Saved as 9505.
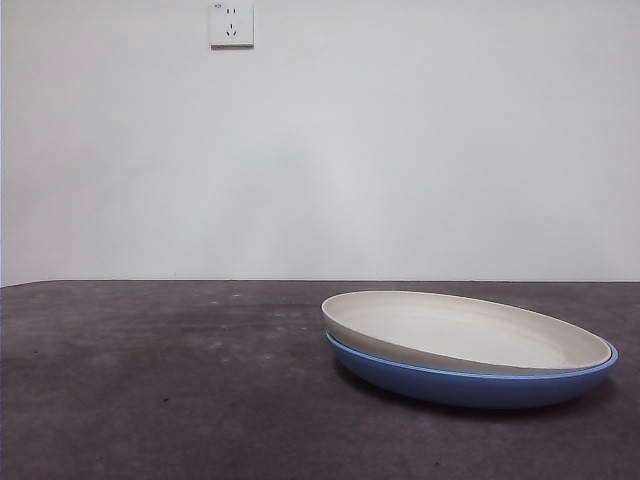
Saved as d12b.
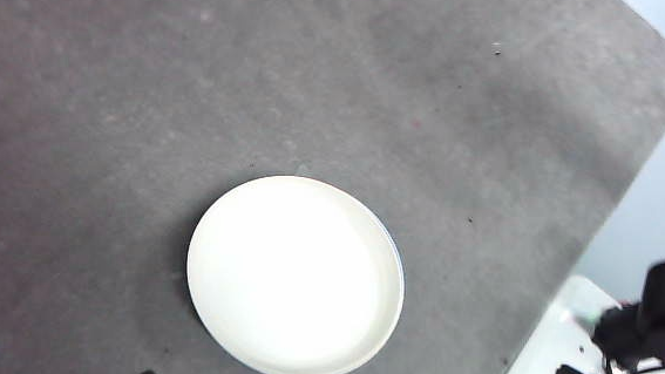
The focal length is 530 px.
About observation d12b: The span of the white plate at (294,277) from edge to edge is 0.205 m.
